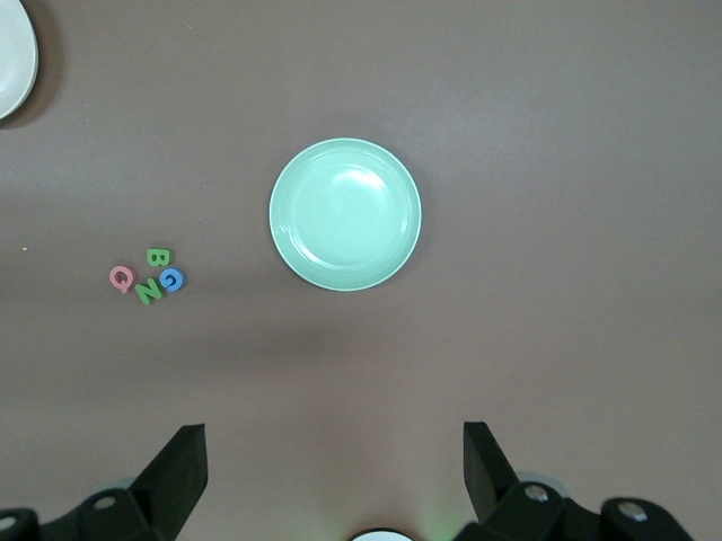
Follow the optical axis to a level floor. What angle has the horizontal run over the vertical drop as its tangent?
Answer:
~9 deg
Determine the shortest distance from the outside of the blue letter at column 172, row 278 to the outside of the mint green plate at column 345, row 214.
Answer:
~14.1cm
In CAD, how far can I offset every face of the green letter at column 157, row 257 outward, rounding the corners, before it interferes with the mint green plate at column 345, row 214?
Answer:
~15.0cm
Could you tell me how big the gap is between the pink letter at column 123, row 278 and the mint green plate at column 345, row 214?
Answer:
~20.6cm
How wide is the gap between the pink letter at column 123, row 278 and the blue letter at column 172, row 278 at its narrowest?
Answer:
~3.3cm
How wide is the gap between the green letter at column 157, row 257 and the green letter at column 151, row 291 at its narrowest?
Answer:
~1.6cm
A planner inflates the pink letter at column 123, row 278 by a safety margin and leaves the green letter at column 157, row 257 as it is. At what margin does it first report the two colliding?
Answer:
~2.5cm
